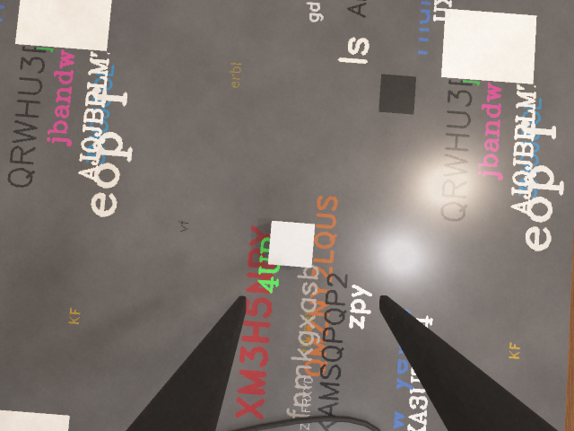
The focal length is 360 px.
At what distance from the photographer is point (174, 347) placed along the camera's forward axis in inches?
10.87

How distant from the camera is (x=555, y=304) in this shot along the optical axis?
0.912ft

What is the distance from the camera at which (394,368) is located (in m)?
0.28

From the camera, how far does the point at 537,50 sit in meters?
0.29

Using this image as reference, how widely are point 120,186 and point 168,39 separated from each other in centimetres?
12.2

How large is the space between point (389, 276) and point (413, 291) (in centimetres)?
2.1

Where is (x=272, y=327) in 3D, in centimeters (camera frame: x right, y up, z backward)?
(-1.1, -8.6, -27.7)

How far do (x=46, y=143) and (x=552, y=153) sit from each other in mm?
399

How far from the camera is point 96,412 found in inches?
10.79

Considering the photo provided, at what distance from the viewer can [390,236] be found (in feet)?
0.92

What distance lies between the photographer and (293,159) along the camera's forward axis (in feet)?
0.93

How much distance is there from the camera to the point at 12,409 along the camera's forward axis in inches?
10.79

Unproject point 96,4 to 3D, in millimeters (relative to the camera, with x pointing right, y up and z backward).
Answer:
(-153, 169, -287)

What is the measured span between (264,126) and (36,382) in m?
0.26
